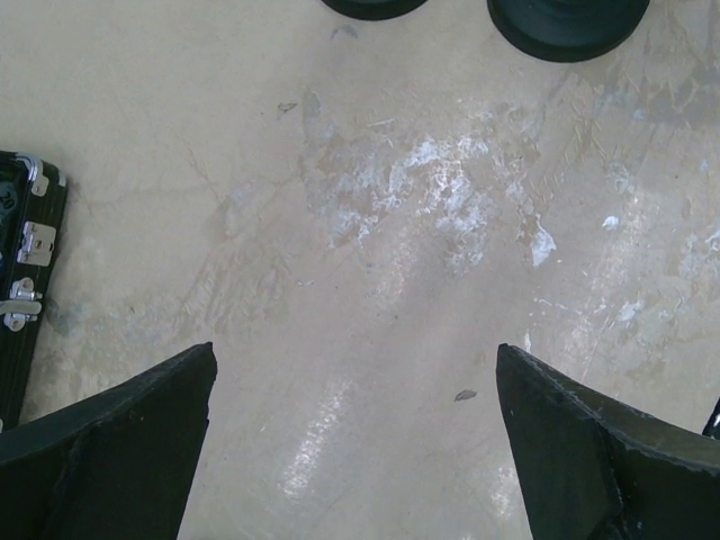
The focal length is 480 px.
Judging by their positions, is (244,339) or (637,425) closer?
(637,425)

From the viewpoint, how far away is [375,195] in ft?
1.11

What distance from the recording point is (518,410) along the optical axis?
0.12 meters

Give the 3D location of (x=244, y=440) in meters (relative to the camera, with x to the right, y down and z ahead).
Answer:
(-0.079, 0.117, 0.334)

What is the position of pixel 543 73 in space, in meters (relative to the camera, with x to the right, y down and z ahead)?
(0.128, -0.136, 0.330)

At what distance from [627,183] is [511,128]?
0.280 feet

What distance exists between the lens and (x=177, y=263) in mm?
355

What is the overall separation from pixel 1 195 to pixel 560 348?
1.301 feet

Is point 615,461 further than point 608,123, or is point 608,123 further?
point 608,123

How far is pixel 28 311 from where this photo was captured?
0.33m

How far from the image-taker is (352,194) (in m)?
0.34

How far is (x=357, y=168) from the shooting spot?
1.124 ft

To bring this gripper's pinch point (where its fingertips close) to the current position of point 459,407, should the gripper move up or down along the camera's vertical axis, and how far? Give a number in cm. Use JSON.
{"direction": "down", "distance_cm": 6.5}

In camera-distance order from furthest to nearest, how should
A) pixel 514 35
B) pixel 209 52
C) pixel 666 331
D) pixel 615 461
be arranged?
1. pixel 209 52
2. pixel 514 35
3. pixel 666 331
4. pixel 615 461

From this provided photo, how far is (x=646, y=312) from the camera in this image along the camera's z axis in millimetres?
304

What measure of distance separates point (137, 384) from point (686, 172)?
0.34 metres

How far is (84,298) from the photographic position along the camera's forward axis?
1.189 ft

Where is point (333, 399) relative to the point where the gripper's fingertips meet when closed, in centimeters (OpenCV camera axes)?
(-1.6, 6.3, 18.0)

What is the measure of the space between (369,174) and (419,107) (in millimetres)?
59

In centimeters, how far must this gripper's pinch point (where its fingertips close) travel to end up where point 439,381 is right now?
18.6

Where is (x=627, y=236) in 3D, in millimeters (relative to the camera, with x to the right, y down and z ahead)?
(177, -22, 311)

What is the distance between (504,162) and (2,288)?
0.35 meters

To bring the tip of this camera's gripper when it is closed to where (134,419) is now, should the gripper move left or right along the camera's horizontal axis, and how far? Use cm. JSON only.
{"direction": "left", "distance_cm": 4.4}

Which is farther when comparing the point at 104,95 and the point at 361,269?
the point at 104,95

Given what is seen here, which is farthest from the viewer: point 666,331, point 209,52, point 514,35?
point 209,52

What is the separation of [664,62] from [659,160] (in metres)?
0.07

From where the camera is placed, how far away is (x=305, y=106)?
353mm
